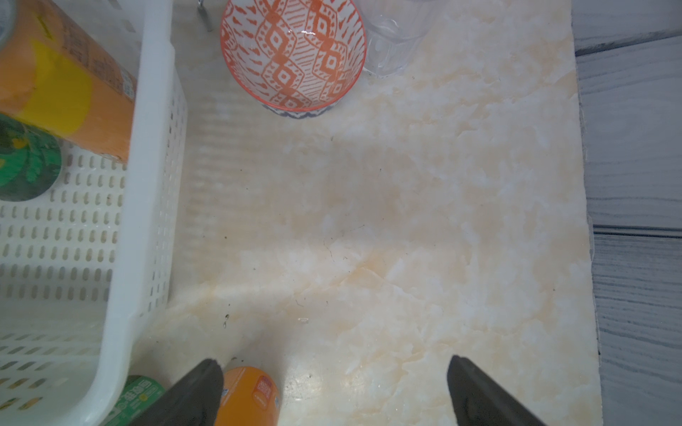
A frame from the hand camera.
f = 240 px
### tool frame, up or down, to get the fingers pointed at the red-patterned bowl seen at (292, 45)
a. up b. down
a. up

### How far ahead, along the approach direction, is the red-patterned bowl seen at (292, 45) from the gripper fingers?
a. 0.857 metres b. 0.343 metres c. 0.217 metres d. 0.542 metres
c. 0.217 metres

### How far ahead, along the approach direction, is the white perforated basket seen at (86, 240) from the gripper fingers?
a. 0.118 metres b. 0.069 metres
a. 0.118 metres

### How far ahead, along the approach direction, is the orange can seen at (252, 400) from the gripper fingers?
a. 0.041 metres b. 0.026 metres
a. 0.041 metres

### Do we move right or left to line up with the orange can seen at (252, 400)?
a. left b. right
a. left

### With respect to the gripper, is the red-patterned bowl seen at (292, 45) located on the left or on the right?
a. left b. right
a. left

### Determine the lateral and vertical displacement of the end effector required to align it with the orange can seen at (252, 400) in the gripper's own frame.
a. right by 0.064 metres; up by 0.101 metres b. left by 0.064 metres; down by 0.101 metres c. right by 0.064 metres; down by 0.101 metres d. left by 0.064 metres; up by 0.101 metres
b. left by 0.064 metres; down by 0.101 metres

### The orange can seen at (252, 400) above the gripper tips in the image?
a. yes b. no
b. no

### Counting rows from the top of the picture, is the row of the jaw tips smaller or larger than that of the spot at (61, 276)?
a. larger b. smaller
a. larger

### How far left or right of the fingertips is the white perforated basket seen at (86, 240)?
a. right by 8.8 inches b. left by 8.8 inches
b. left by 8.8 inches

